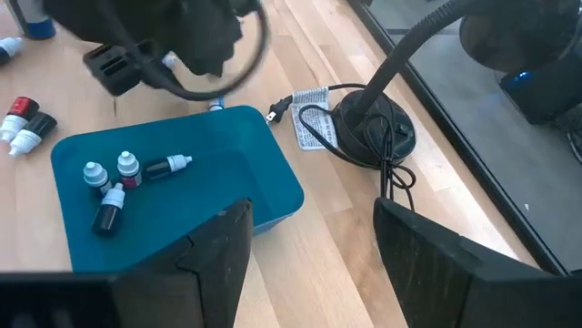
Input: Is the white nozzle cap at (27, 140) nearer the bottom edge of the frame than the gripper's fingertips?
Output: No.
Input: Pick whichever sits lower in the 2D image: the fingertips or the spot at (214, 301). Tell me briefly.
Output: In the 2D image, the spot at (214, 301) appears lower than the fingertips.
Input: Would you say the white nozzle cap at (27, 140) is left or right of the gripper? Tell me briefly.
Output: Confirmed: left.
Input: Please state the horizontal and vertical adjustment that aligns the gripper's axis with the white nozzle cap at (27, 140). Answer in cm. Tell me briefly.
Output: Move the gripper 26.0 cm left and 2.1 cm down.
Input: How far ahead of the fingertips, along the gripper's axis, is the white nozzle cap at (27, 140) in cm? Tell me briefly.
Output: Roughly 17.1 cm.
